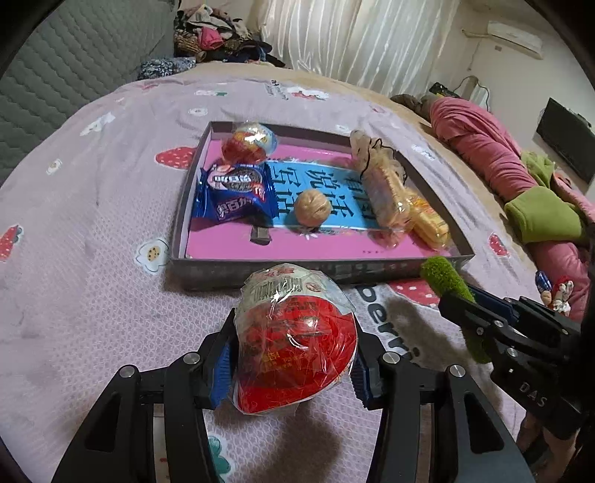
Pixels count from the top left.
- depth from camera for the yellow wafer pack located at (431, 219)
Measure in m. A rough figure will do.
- 0.23 m
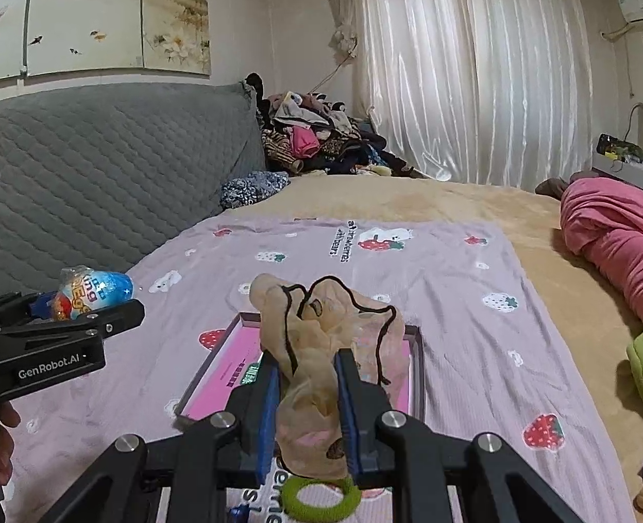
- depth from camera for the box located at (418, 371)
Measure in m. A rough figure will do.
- 0.41 m
